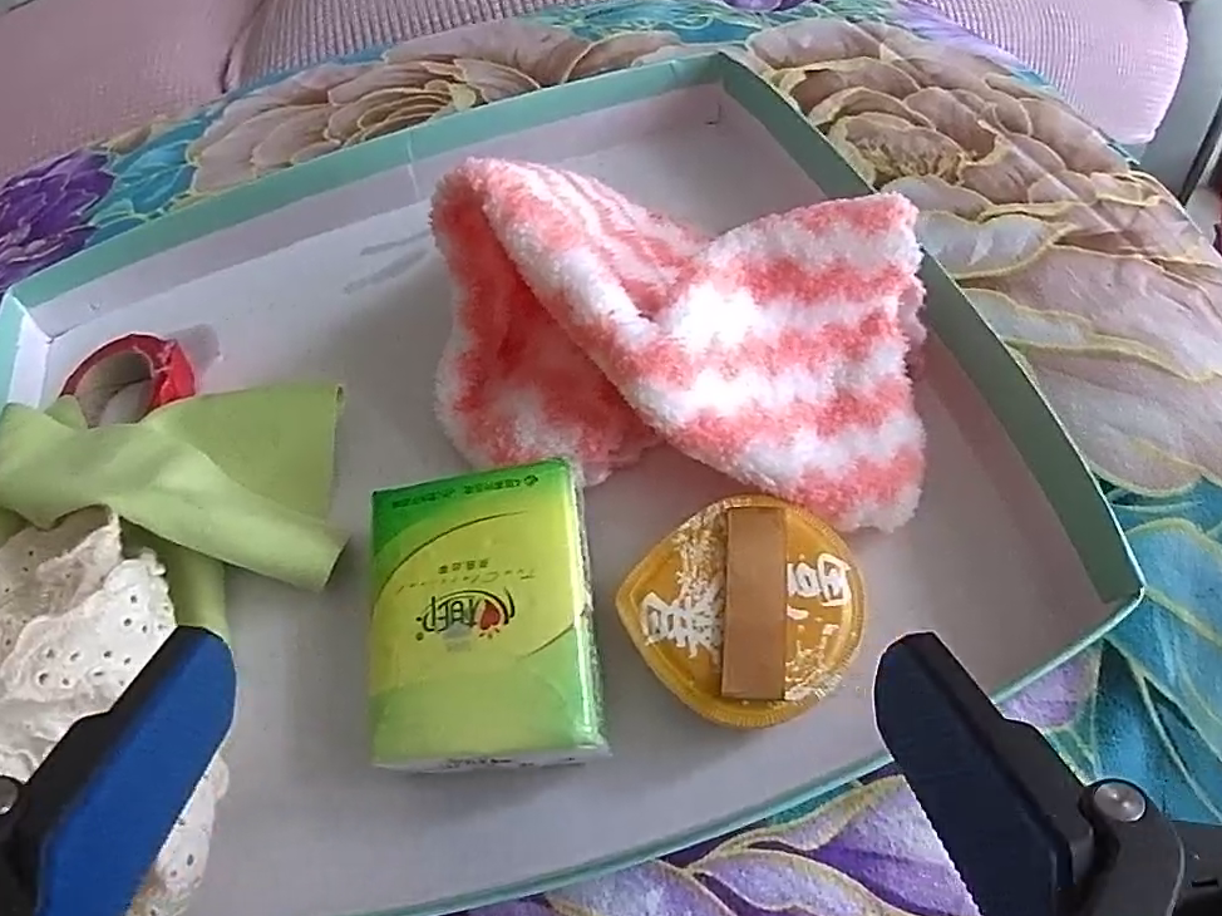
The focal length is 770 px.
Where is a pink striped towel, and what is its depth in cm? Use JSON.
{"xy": [607, 329], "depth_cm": 16.1}
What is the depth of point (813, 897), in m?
0.132
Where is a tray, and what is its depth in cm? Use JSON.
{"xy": [315, 272], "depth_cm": 25.8}
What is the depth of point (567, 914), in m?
0.137
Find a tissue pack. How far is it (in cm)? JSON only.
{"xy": [482, 658], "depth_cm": 14.7}
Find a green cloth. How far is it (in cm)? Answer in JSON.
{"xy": [217, 482], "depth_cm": 18.0}
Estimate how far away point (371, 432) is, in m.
0.214
